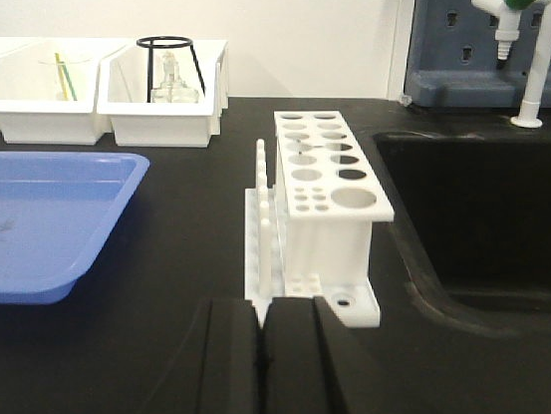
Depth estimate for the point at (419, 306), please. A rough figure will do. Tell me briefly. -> The point at (419, 306) is at a depth of 39 centimetres.
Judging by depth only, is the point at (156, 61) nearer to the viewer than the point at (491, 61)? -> Yep
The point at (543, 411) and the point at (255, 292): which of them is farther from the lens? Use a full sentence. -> Seen from the camera, of the point at (543, 411) and the point at (255, 292) the further one is the point at (255, 292).
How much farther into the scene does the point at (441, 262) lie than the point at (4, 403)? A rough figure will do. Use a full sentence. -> Along the optical axis, the point at (441, 262) is offset behind the point at (4, 403) by 52 centimetres.
